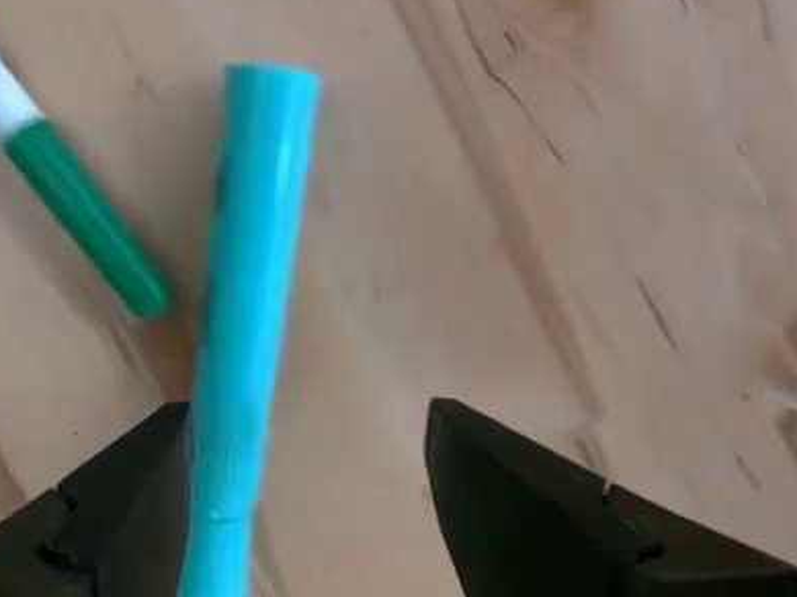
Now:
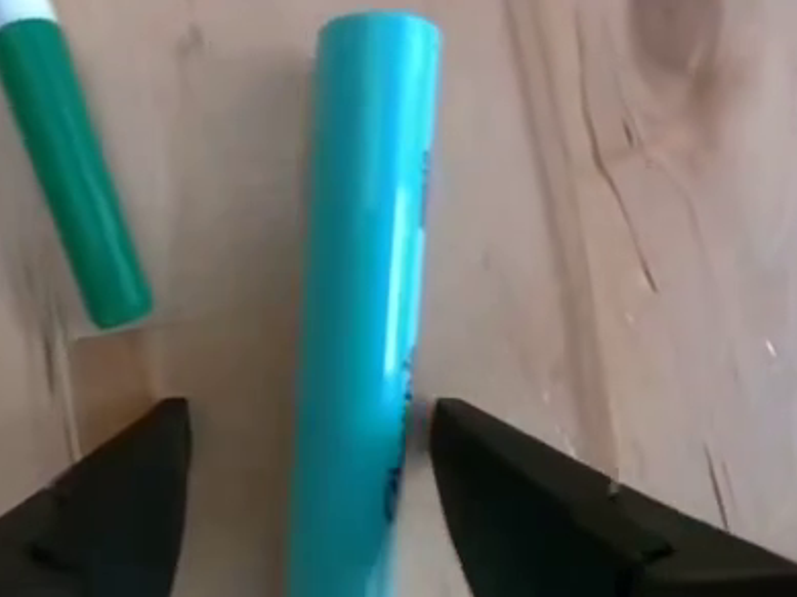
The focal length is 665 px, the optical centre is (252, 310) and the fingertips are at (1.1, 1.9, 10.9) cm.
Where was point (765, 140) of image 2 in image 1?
[638, 4]
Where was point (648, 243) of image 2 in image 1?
[548, 123]
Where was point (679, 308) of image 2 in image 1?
[587, 170]
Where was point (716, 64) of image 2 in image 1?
out of view
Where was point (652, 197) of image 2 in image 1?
[543, 85]
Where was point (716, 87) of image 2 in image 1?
out of view
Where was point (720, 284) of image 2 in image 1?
[624, 141]
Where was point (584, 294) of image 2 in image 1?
[503, 184]
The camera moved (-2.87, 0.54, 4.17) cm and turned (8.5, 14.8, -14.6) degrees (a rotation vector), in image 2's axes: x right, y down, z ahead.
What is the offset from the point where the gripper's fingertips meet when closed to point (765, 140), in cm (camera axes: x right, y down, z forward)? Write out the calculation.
In image 1: (638, 4)
Lens distortion: small
With the camera's turn undone = (638, 4) rotated by (-8.5, -14.8, 14.6) degrees = (466, 212)
Disparity in x = 466 - 765 = -299 px
Pixels from centre = 466 - 252 = 214 px
Depth = (focal length · move right - pixels from centre · move ahead) / disparity = (665 · (-2.87) - 214 · 4.17) / (-299) = (-1908.55 - 892.38) / (-299) = -2800.93 / (-299) = 9.4 cm
Right of the camera = (x - centre x) · depth / focal length = (765 - 252) · 9.4 / 665 = 7.3 cm
Down from the camera = (y - centre y) · depth / focal length = (140 - 310) · 9.4 / 665 = -2.4 cm
From the fingertips = (right, down, depth) - fingertips = (7.3, -2.4, 9.4) - (1.1, 1.9, 10.9) = (6.2, -4.3, -1.5) cm
Between the fingers? no
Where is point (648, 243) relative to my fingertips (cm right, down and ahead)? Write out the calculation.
In image 1: (548, 123)
Lens distortion: small
With the camera's turn undone = (548, 123) rotated by (-8.5, -14.8, 14.6) degrees = (378, 287)
Disparity in x = 378 - 648 = -270 px
Pixels from centre = 378 - 252 = 126 px
Depth = (focal length · move right - pixels from centre · move ahead) / disparity = (665 · (-2.87) - 126 · 4.17) / (-270) = (-1908.55 - 525.42) / (-270) = -2433.97 / (-270) = 9.0 cm
Right of the camera = (x - centre x) · depth / focal length = (648 - 252) · 9.0 / 665 = 5.4 cm
Down from the camera = (y - centre y) · depth / focal length = (243 - 310) · 9.0 / 665 = -0.9 cm
From the fingertips = (right, down, depth) - fingertips = (5.4, -0.9, 9.0) - (1.1, 1.9, 10.9) = (4.3, -2.8, -1.9) cm
Between the fingers? no
